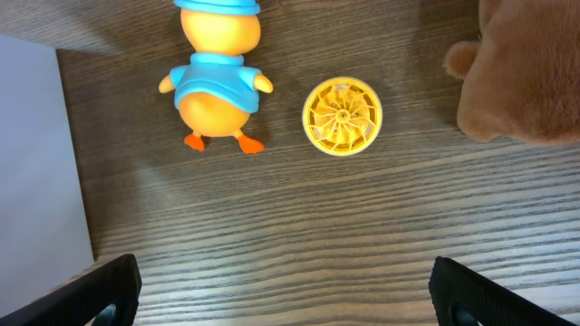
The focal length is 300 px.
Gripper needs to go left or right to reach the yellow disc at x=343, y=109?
It's right for the yellow disc at x=343, y=109.
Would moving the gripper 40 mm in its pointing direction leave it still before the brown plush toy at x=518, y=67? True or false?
true
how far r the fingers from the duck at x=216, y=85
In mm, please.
Something like 127 mm.
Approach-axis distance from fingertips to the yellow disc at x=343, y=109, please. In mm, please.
116 mm.
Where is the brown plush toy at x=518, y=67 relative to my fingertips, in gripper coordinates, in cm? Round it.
Go 11 cm to the right, 5 cm up and 8 cm forward.
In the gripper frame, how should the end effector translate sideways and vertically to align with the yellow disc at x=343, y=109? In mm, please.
Aligning the claw with the yellow disc at x=343, y=109 in the gripper frame takes 35 mm to the right and 23 mm up.
